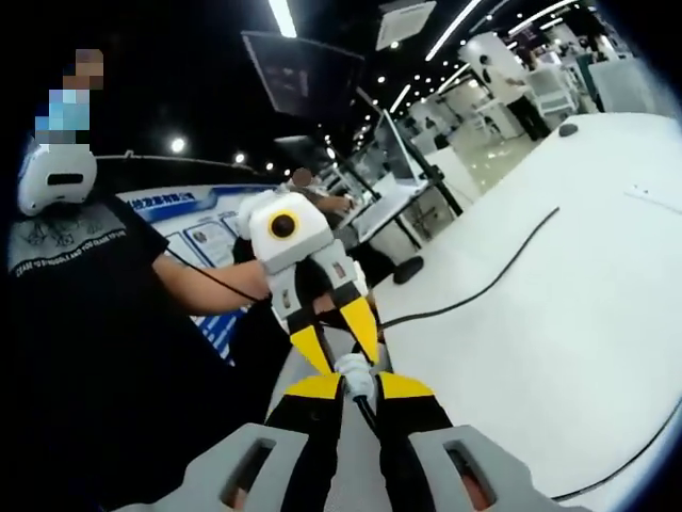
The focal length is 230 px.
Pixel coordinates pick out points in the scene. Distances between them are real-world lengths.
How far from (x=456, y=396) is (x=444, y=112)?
5.905 m

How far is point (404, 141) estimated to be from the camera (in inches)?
25.10

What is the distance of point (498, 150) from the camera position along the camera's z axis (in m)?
2.801

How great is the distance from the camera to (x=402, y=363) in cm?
36.6

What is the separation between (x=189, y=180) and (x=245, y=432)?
3.070 meters

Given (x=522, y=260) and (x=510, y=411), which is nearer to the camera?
(x=510, y=411)

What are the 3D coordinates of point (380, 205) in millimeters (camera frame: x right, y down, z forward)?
(117, -239, 867)

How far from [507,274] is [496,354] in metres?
0.155

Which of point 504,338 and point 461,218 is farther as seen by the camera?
point 461,218

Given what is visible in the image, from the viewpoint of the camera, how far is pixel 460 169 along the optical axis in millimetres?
1702

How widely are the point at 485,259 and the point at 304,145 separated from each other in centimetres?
132.7

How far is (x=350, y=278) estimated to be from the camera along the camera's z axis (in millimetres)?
201

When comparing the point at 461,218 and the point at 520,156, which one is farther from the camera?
the point at 520,156

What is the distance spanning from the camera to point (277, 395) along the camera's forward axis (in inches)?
10.85

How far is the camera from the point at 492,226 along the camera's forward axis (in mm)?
457

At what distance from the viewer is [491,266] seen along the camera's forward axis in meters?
0.374

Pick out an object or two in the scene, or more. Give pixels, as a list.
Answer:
- black cable (369, 410)

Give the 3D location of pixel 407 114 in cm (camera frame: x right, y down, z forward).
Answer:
(136.0, -366.3, 445.9)
